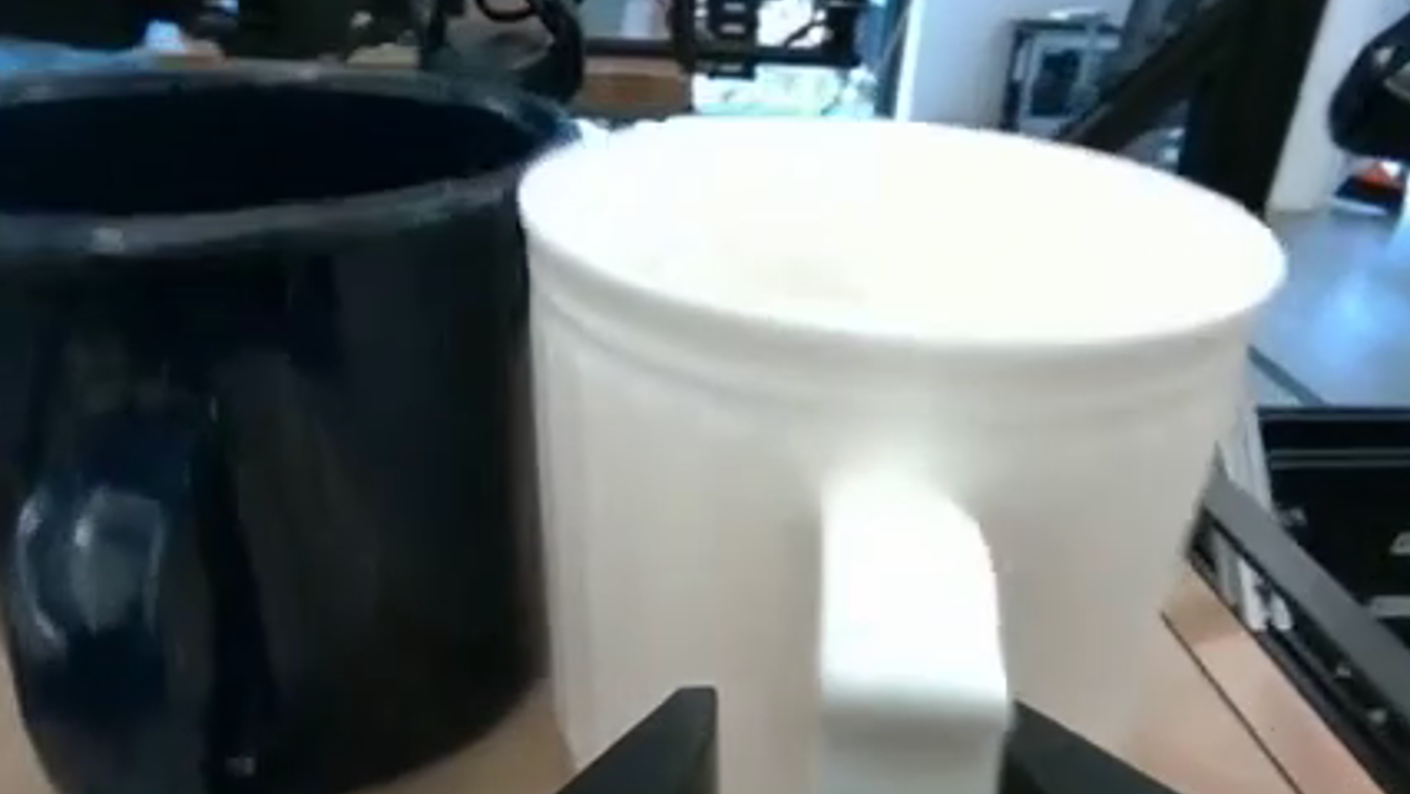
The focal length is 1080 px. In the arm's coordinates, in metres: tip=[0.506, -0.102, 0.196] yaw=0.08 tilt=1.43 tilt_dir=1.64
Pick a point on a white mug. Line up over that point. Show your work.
White mug: at (852, 418)
Spot straight below the gripper: (824, 730)
Error right in the picture ≈ -0.001 m
Error up in the picture ≈ 0.000 m
Picture right, in the arm's axes = (cos(yaw), sin(yaw)) = (cos(0.08), sin(0.08)) = (0.997, 0.080)
Picture up, in the arm's axes = (-sin(yaw), cos(yaw)) = (-0.080, 0.997)
Move = error right * picture right + error up * picture up = -0.001 * (0.997, 0.080) + 0.000 * (-0.080, 0.997) = (-0.001, 0.000) m
New position = tip + move = (0.506, -0.102) + (-0.001, 0.000) = (0.505, -0.102) m
Distance to move = sqrt((-0.001)^2 + 0.000^2) = 0.001 m
Lined up already (within 0.02 m)? 0.001 < 0.02, so yes
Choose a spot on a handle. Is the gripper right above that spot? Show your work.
Handle: at (137, 663)
Spot straight below the gripper: (824, 730)
Error right in the picture ≈ -0.068 m
Error up in the picture ≈ -0.002 m
Picture right, in the arm's axes = (cos(yaw), sin(yaw)) = (cos(0.08), sin(0.08)) = (0.997, 0.080)
Picture up, in the arm's axes = (-sin(yaw), cos(yaw)) = (-0.080, 0.997)
Move = error right * picture right + error up * picture up = -0.068 * (0.997, 0.080) + (-0.002) * (-0.080, 0.997) = (-0.068, -0.007) m
New position = tip + move = (0.506, -0.102) + (-0.068, -0.007) = (0.438, -0.109) m
Distance to move = sqrt((-0.068)^2 + (-0.007)^2) = 0.068 m
Lined up (within 0.02 m)? 0.068 >= 0.02, so no
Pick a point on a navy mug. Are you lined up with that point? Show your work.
Navy mug: at (180, 263)
Spot straight below the gripper: (824, 730)
Error right in the picture ≈ -0.068 m
Error up in the picture ≈ 0.023 m
Picture right, in the arm's axes = (cos(yaw), sin(yaw)) = (cos(0.08), sin(0.08)) = (0.997, 0.080)
Picture up, in the arm's axes = (-sin(yaw), cos(yaw)) = (-0.080, 0.997)
Move = error right * picture right + error up * picture up = -0.068 * (0.997, 0.080) + 0.023 * (-0.080, 0.997) = (-0.070, 0.017) m
New position = tip + move = (0.506, -0.102) + (-0.070, 0.017) = (0.436, -0.085) m
Distance to move = sqrt((-0.070)^2 + 0.017^2) = 0.072 m
Lined up (within 0.02 m)? 0.072 >= 0.02, so no
